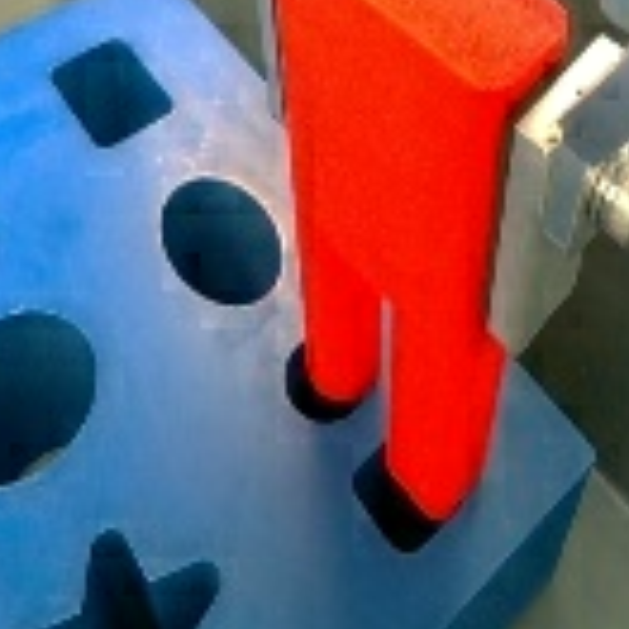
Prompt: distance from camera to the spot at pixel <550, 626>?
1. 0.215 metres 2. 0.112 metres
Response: 1

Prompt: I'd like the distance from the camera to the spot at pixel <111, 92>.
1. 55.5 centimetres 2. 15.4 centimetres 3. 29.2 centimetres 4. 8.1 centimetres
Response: 3

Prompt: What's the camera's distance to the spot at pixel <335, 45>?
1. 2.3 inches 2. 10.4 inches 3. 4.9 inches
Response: 3

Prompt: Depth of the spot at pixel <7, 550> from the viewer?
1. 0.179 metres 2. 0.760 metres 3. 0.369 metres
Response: 1

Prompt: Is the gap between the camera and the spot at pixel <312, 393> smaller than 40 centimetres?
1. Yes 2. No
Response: 1

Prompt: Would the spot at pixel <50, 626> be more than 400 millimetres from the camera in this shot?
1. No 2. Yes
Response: 1

